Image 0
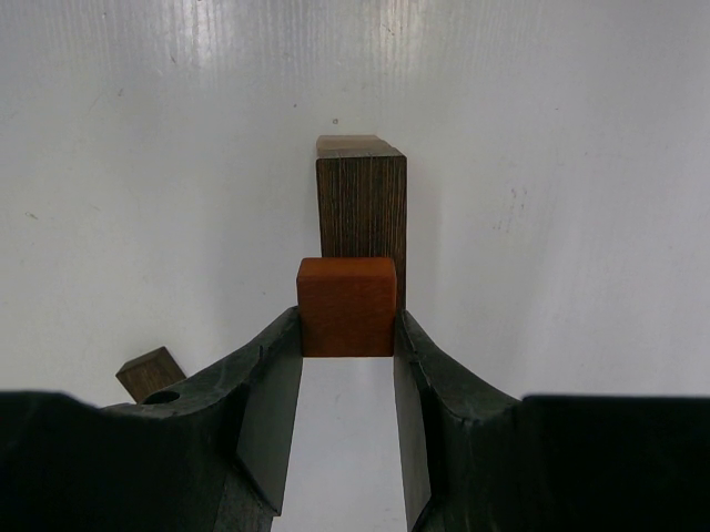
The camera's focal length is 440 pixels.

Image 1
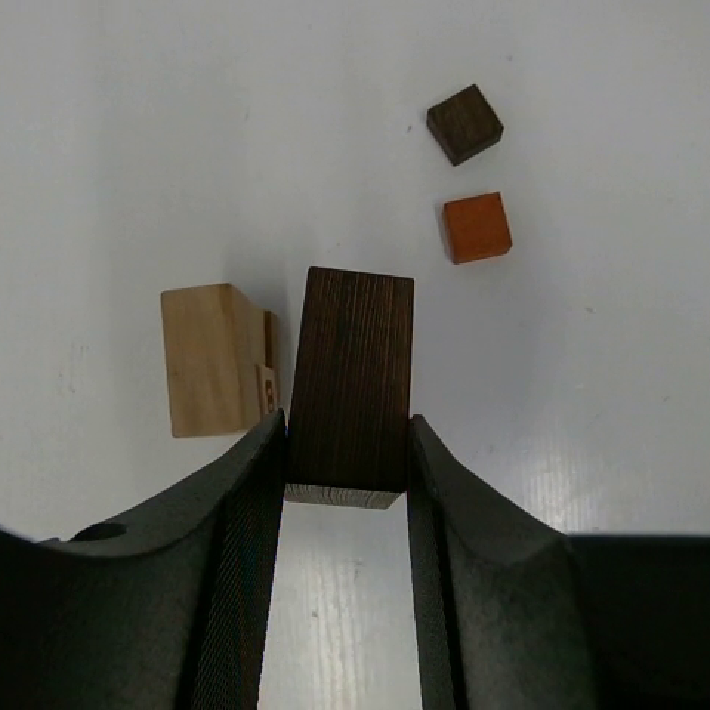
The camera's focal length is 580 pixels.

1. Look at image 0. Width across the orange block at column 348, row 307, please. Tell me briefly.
Looks like 29 mm.
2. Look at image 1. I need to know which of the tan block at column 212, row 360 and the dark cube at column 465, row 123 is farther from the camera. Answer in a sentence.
The dark cube is further away.
